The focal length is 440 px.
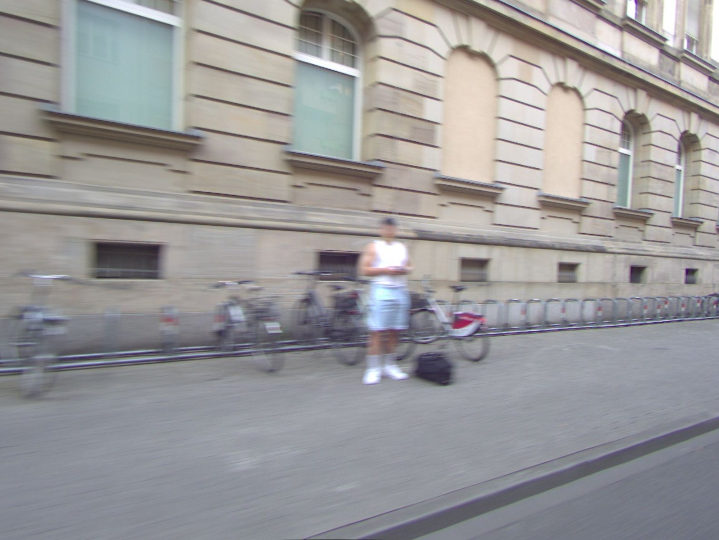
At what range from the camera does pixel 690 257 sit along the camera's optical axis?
15.3 meters

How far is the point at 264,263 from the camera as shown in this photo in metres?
6.94

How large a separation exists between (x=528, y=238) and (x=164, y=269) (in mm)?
8198

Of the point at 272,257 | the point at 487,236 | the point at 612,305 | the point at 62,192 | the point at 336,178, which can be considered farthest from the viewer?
the point at 612,305

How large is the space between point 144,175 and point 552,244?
9.22m

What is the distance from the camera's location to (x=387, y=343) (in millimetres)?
5484

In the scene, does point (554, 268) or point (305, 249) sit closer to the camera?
point (305, 249)

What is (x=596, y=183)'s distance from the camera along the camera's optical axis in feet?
41.1

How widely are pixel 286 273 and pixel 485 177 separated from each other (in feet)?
17.9

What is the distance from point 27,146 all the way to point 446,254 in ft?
23.5

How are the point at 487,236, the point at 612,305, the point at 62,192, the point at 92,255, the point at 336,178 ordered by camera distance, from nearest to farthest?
the point at 62,192, the point at 92,255, the point at 336,178, the point at 487,236, the point at 612,305

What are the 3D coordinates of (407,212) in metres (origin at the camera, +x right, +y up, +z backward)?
(0.94, 1.10, -8.88)

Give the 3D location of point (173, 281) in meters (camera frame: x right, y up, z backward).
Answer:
(-2.66, -0.15, -6.18)

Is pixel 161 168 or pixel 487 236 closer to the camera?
pixel 161 168

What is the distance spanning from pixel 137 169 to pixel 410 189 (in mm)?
5007

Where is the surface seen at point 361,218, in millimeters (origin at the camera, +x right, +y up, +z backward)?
(24, 895, -8086)

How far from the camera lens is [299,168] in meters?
7.52

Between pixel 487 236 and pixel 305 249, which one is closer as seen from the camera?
pixel 305 249

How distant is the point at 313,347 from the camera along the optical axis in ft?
21.6

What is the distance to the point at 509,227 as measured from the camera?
34.5 ft

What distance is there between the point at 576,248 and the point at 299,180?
309 inches

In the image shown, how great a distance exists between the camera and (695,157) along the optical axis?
15811mm

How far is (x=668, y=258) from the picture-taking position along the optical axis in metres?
14.4
